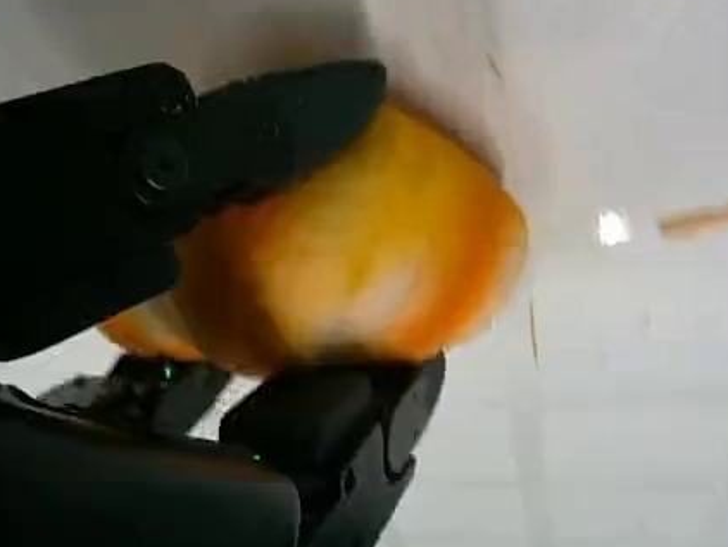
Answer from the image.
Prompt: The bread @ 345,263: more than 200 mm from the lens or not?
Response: No

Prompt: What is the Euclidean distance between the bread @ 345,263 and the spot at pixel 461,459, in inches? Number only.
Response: 8.2

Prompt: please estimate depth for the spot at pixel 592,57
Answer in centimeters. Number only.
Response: 13.9

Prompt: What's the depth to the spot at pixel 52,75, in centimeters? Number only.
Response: 15.2

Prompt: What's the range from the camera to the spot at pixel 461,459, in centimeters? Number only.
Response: 29.9

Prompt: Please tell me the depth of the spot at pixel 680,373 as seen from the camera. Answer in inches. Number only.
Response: 8.8

